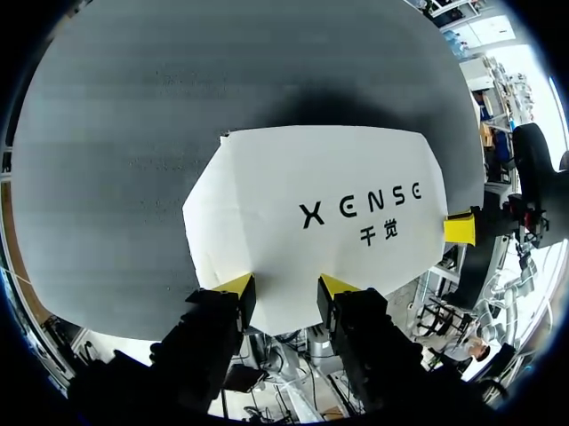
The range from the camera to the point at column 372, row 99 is 6.9 inches.
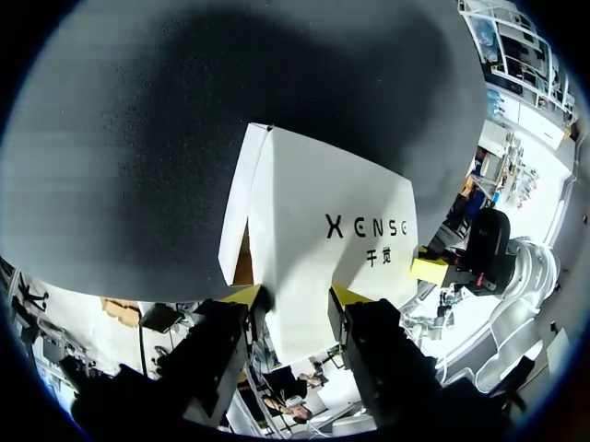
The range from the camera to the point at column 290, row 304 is 4.5 inches.
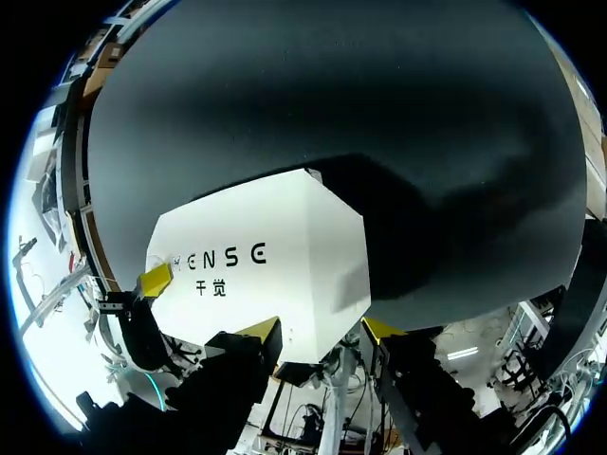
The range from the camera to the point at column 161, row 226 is 7.6 inches.
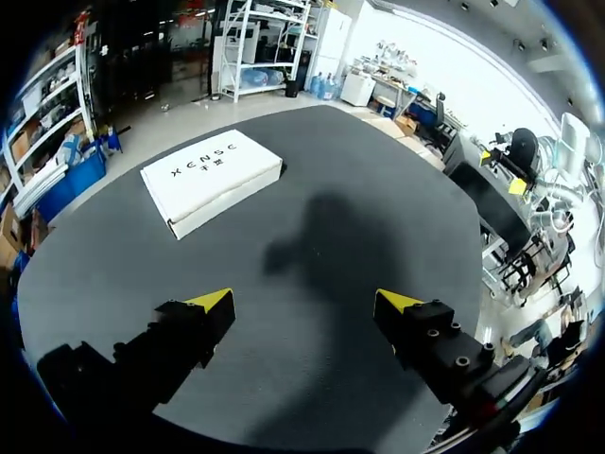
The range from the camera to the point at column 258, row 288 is 8.4 inches.
